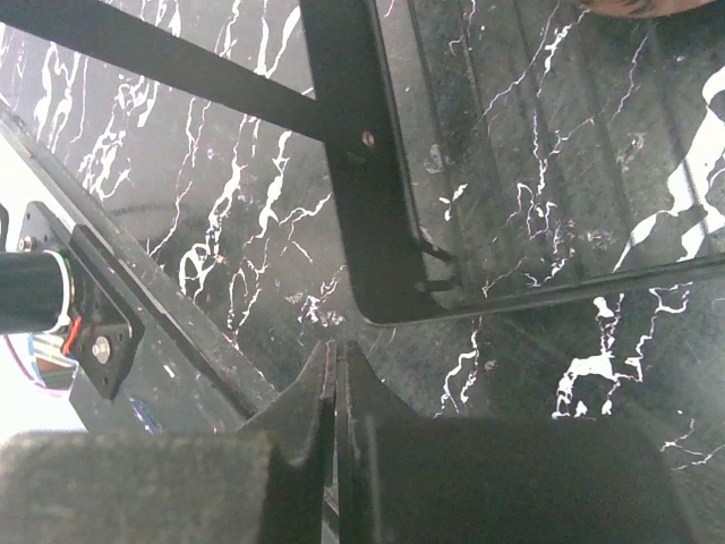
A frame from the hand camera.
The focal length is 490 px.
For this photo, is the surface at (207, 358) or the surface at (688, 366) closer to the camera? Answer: The surface at (688, 366)
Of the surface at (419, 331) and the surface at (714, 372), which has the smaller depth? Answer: The surface at (714, 372)
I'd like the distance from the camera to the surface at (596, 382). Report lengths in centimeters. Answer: 17.4 cm
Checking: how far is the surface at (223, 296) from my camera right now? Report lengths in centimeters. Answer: 28.4 cm
